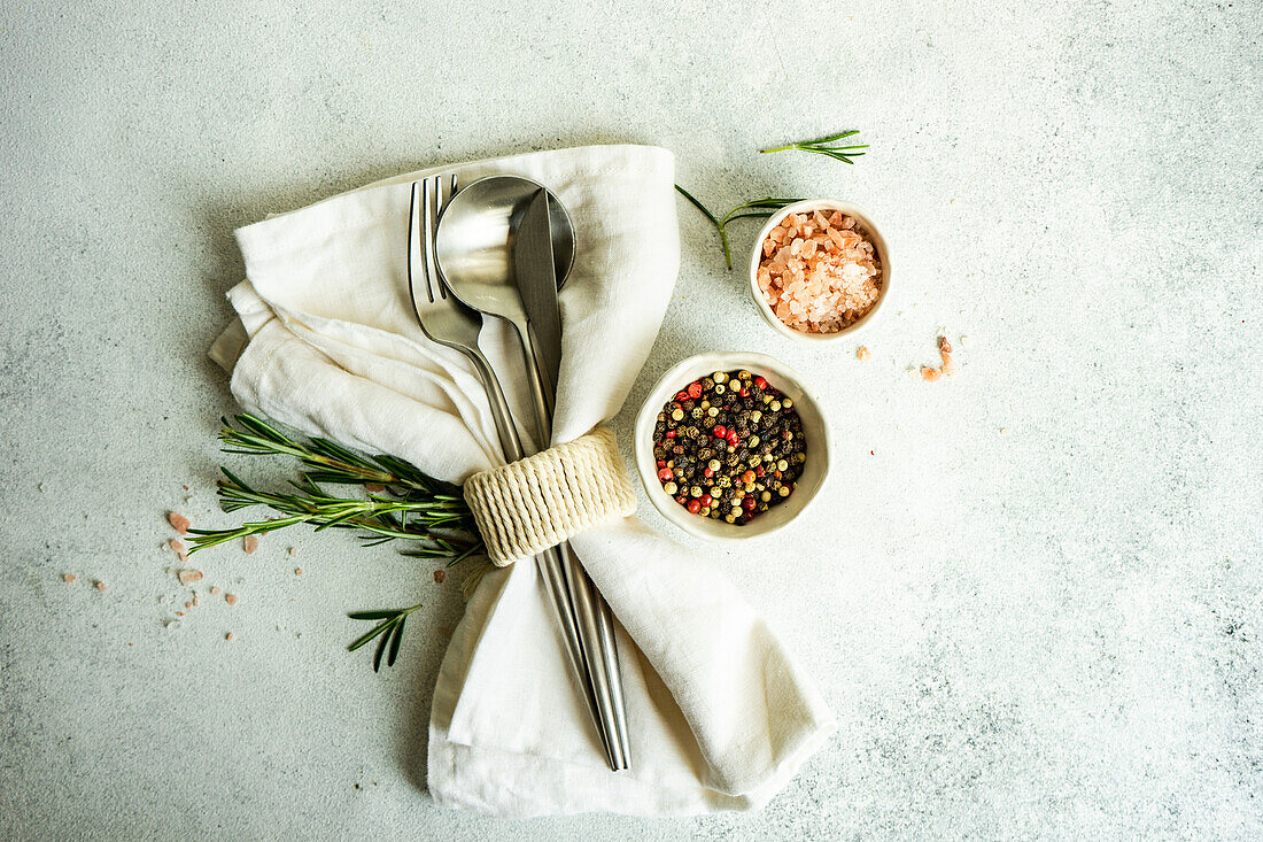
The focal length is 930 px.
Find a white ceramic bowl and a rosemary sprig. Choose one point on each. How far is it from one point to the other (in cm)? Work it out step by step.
White ceramic bowl: at (808, 430), depth ≈ 30.7 cm
Rosemary sprig: at (351, 516), depth ≈ 31.3 cm
Difference in the image plane ≈ 15.6 cm
Depth difference = 31.3 - 30.7 = 0.6 cm
Straight-line distance = sqrt(difference in the image plane^2 + depth difference^2) = sqrt(15.6^2 + 0.6^2) = 15.6 cm
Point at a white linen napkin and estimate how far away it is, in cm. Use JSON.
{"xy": [443, 425], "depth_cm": 30.8}
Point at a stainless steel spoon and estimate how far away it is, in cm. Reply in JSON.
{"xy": [506, 302], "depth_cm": 31.7}
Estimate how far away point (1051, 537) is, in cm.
34.0
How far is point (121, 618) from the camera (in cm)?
33.2
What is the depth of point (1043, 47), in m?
0.34
